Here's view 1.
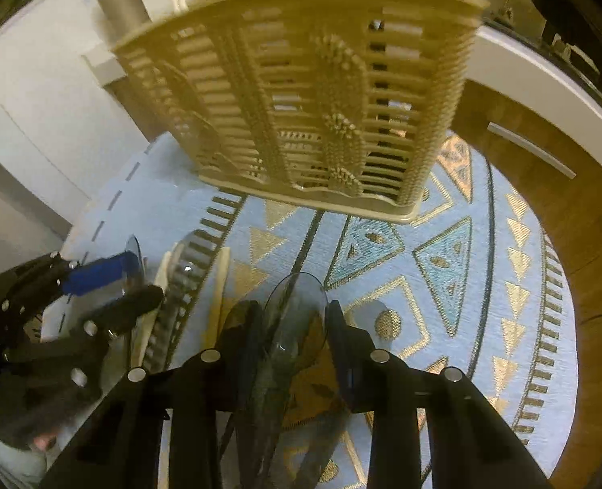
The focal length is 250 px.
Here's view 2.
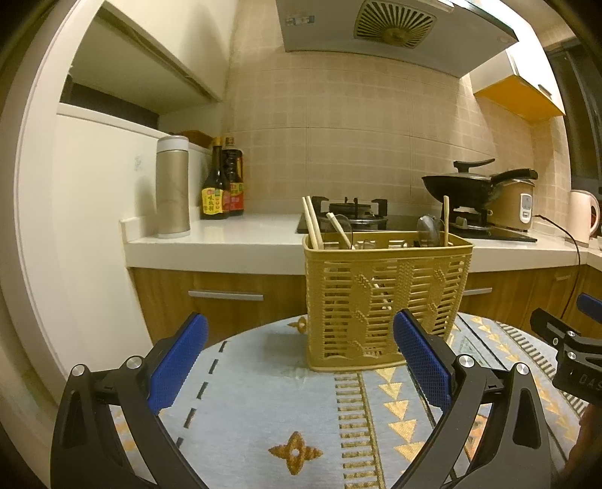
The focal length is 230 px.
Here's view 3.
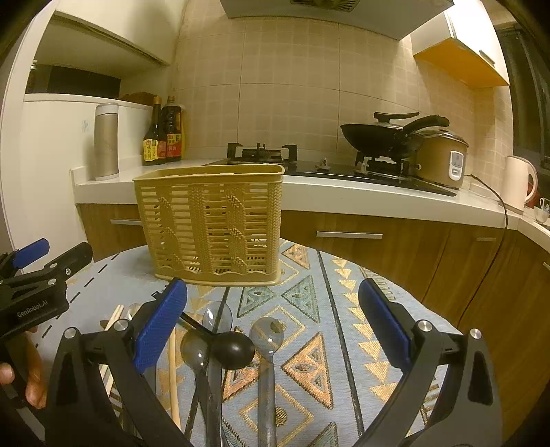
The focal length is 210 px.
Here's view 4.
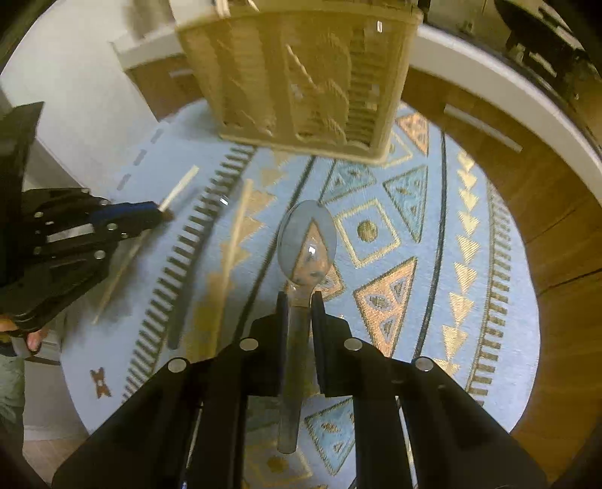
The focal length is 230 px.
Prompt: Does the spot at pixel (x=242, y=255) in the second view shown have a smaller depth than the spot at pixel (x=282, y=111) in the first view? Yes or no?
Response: No

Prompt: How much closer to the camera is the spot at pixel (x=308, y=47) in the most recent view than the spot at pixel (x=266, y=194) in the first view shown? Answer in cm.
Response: 7.1

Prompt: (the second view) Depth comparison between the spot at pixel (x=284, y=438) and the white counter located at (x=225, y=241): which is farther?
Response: white counter located at (x=225, y=241)

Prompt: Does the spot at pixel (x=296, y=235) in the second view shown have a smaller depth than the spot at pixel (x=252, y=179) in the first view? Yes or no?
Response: No

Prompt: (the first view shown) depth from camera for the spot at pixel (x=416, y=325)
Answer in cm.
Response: 13.4

